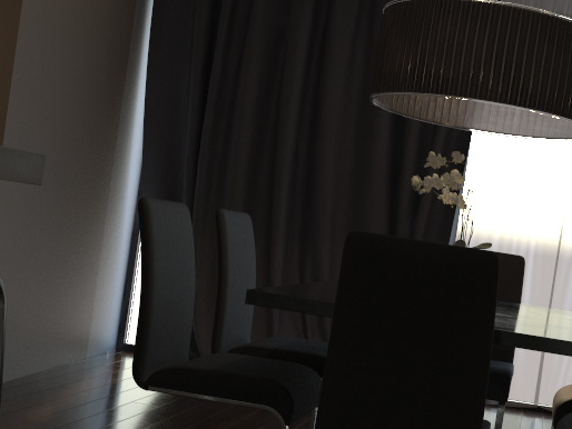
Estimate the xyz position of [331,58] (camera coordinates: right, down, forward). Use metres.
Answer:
(0.27, -0.92, 5.94)

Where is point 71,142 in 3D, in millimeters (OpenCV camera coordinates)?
(-1054, -354, 5315)

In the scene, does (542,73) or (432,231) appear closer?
(542,73)

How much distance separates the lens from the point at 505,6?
2.96 metres

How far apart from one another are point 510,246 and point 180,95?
2197mm

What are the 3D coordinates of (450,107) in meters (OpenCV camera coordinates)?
(0.55, -0.36, 3.27)

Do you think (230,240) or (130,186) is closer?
(230,240)

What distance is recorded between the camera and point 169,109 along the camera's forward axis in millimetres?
6225

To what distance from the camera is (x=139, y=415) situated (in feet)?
14.9

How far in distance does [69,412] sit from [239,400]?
1.68 metres

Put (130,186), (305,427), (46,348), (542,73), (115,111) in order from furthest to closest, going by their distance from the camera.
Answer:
(130,186), (115,111), (46,348), (305,427), (542,73)

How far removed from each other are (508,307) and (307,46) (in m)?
2.75

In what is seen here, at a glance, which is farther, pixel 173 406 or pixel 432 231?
pixel 432 231

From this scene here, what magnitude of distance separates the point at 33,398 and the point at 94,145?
154 centimetres

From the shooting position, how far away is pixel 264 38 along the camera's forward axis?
237 inches

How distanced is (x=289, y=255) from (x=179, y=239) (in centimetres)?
274

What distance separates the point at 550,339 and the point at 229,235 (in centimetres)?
158

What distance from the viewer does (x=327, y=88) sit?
19.5 feet

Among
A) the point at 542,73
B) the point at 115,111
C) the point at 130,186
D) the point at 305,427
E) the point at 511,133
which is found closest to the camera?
the point at 542,73

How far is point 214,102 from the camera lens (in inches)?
238

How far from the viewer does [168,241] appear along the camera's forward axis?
125 inches

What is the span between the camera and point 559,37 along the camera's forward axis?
117 inches

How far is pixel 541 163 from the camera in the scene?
5903 millimetres
